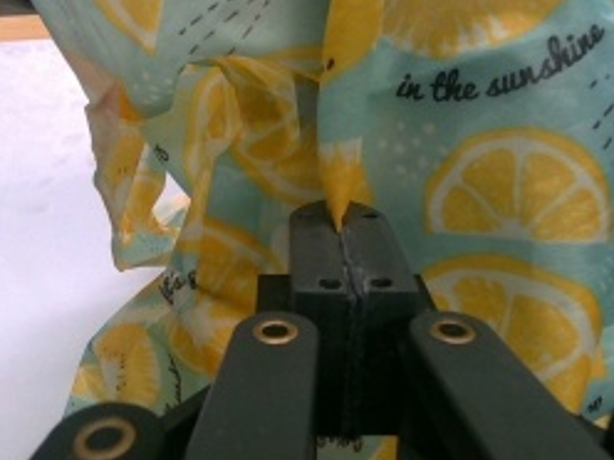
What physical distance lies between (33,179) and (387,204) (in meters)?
0.279

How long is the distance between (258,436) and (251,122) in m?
0.069

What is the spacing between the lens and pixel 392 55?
0.110 metres

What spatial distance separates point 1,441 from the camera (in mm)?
212

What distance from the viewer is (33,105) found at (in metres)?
0.377

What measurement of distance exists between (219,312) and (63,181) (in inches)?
9.62

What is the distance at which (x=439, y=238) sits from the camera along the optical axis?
12.3cm

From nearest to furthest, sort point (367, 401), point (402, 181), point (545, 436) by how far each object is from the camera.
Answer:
point (545, 436), point (367, 401), point (402, 181)

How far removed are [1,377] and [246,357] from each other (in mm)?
217

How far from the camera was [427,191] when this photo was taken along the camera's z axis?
11.8 centimetres

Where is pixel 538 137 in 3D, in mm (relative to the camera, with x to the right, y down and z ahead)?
(52, -21, 124)

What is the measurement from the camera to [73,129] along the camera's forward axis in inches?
14.36

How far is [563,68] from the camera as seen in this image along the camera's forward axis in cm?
12.2

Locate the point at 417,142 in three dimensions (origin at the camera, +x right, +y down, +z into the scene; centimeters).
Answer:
(2.3, -1.8, 11.2)

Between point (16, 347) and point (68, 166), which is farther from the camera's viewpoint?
point (68, 166)

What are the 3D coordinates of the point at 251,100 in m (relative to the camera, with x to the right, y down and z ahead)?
(-0.011, -0.026, 0.105)

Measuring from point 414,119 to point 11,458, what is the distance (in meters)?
0.205

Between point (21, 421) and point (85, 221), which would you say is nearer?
point (21, 421)

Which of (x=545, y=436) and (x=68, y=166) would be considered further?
(x=68, y=166)

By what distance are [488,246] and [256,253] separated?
0.168ft

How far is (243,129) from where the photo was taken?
108 mm

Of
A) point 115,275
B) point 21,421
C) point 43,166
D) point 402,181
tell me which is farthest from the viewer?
point 43,166

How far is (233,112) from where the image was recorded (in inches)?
4.16
